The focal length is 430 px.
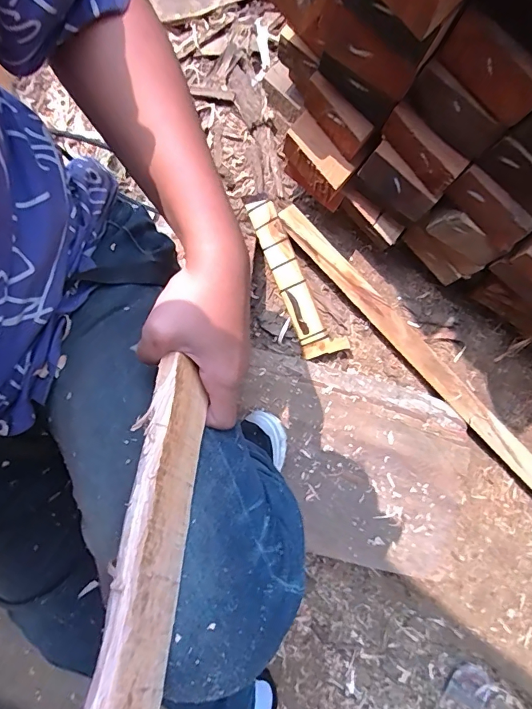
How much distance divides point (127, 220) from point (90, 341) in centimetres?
14.1

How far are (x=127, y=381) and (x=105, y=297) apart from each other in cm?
8.5

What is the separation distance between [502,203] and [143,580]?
62.3 centimetres

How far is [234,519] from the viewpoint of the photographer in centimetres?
30.2

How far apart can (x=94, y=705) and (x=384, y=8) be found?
2.080 ft

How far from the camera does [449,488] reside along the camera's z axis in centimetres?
77.4

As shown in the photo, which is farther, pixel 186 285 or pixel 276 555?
pixel 276 555

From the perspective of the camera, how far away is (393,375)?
34.71 inches

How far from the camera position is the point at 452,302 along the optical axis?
0.884 meters

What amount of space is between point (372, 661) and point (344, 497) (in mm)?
411

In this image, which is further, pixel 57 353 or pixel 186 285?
pixel 57 353

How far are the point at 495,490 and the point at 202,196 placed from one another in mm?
868

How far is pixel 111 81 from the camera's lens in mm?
288

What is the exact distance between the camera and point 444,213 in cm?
66.5

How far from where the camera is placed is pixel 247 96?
879 mm

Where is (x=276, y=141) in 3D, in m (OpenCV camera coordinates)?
(0.022, -0.441, 0.894)

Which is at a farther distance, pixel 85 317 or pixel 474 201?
pixel 474 201

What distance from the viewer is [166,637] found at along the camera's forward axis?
24.8cm

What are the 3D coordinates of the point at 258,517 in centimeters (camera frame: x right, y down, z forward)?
(-0.5, 12.1, 32.2)

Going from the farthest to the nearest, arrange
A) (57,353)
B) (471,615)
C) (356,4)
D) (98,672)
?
(471,615) → (356,4) → (57,353) → (98,672)

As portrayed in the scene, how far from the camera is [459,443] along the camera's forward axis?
787mm

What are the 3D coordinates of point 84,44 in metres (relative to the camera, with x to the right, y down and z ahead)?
(-0.119, -0.203, 0.285)

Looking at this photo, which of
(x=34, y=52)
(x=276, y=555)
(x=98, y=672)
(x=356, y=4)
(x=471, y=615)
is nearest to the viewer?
(x=98, y=672)
